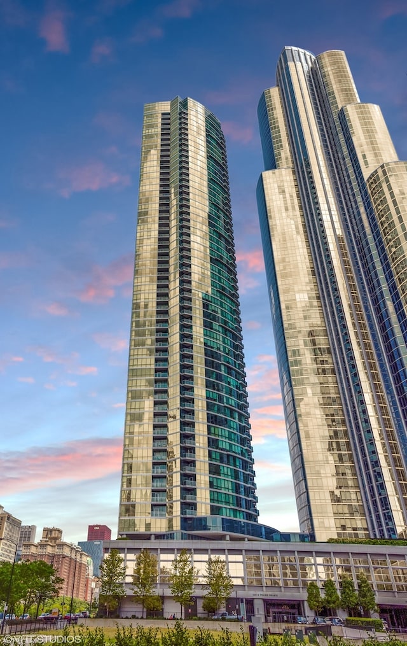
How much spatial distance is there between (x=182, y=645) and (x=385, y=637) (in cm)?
2412

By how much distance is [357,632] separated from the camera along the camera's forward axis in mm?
55344

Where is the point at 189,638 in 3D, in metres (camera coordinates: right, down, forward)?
(-0.79, 17.37, 25.20)

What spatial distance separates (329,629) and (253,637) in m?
29.6

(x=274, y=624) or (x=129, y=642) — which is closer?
(x=129, y=642)

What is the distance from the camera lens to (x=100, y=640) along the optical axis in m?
23.6

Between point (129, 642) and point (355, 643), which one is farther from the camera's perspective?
point (355, 643)

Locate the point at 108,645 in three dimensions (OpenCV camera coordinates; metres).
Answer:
(-5.90, 19.98, 28.42)

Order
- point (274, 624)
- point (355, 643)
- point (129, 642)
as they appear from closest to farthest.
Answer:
point (129, 642)
point (355, 643)
point (274, 624)

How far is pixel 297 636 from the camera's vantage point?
128ft

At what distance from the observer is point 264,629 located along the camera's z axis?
5616cm

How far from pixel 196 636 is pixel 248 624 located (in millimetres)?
47626

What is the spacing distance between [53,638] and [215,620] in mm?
45676

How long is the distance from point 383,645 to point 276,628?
45283 mm

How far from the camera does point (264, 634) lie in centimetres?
3675

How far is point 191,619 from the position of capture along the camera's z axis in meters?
72.6

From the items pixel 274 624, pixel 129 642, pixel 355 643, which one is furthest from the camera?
pixel 274 624

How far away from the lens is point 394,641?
1004 inches

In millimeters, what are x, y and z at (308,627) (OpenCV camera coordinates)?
(13224, 38274, 57500)

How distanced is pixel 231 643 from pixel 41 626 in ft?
224

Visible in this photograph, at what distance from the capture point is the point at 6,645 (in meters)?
24.4

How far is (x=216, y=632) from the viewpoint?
194ft
